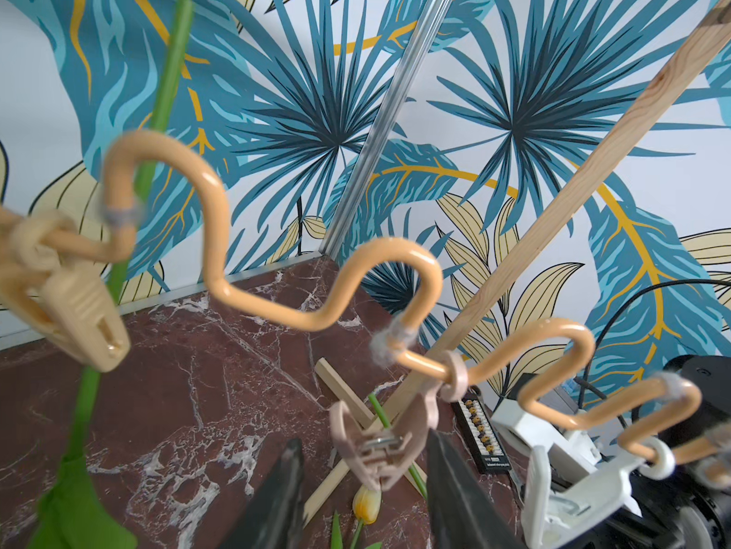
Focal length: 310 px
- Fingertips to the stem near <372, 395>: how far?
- Straight-line range from the fingertips to the stem near <372, 395>: 0.445 m.
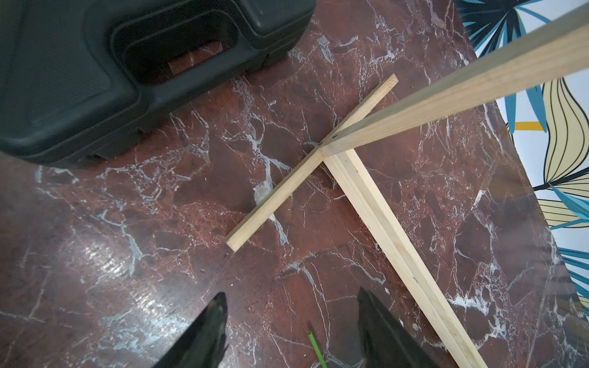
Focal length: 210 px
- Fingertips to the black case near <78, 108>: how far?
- Straight-line range from the fingertips to the black case near <78, 108>: 0.151 m.
